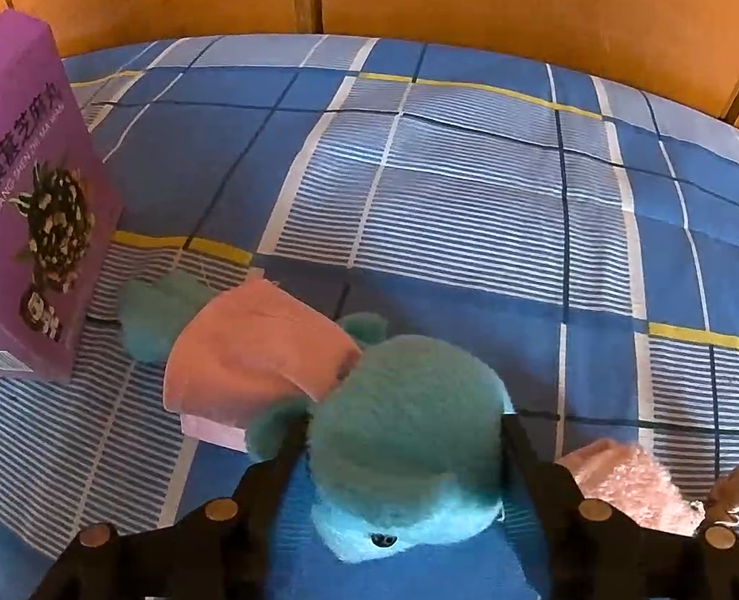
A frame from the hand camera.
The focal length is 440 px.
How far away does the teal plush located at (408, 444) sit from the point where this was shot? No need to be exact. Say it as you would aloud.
ten centimetres

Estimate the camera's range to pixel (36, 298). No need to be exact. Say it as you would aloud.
fifteen centimetres

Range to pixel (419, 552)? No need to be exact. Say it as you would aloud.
thirteen centimetres

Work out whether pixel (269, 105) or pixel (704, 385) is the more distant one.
pixel (269, 105)

